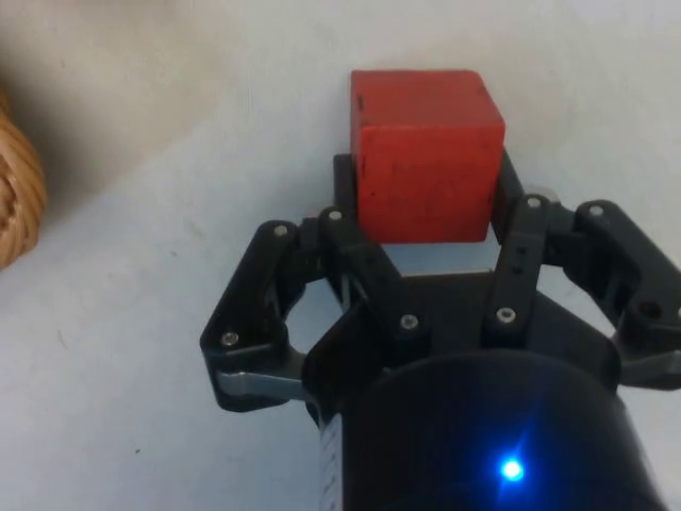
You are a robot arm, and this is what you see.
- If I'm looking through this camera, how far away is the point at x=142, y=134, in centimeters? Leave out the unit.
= 26.5
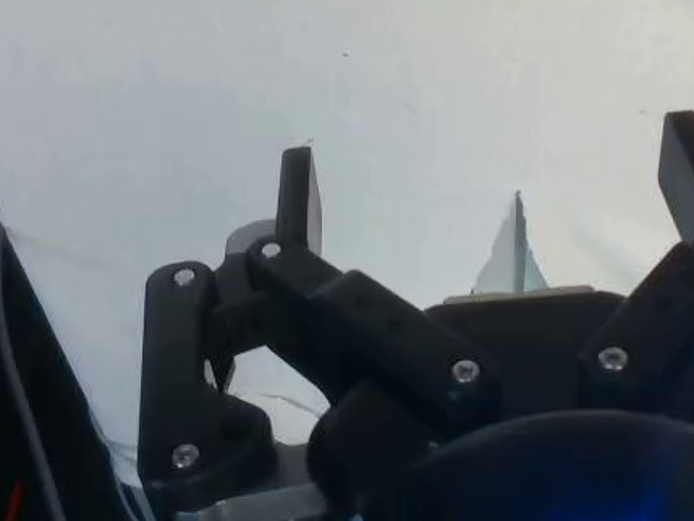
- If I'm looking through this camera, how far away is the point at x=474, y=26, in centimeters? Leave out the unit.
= 60.4
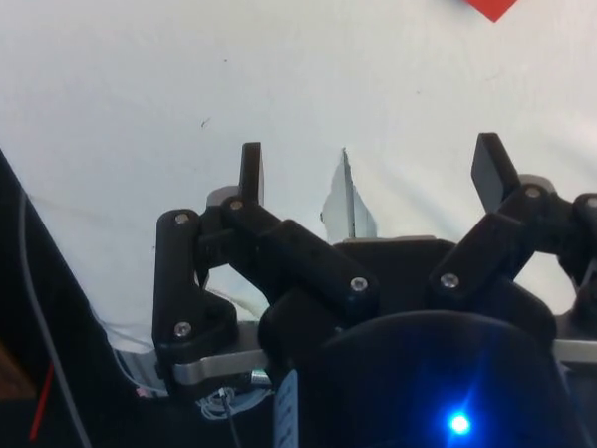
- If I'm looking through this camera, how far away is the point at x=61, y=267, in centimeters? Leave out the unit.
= 119.3
